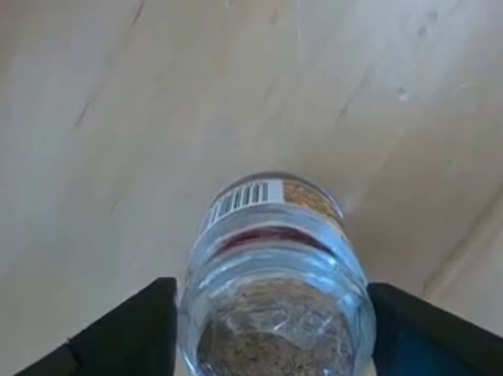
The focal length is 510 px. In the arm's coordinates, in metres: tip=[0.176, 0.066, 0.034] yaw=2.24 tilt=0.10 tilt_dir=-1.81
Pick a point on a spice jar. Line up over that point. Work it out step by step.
Spice jar: at (276, 328)
Going straight down, the gripper lands at: (274, 301)
Error right in the picture: about 0.000 m
Error up in the picture: about 0.004 m
Picture right, in the arm's axes = (cos(yaw), sin(yaw)) = (cos(2.24), sin(2.24)) = (-0.620, 0.784)
Picture up, in the arm's axes = (-sin(yaw), cos(yaw)) = (-0.784, -0.620)
Move = error right * picture right + error up * picture up = 0.000 * (-0.620, 0.784) + 0.004 * (-0.784, -0.620) = (-0.003, -0.002) m
Target = tip + move = (0.176, 0.066) + (-0.003, -0.002) = (0.173, 0.064) m
Length of the move = sqrt((-0.003)^2 + (-0.002)^2) = 0.004 m
Lined up already (within 0.02 m)? 0.004 < 0.02, so yes
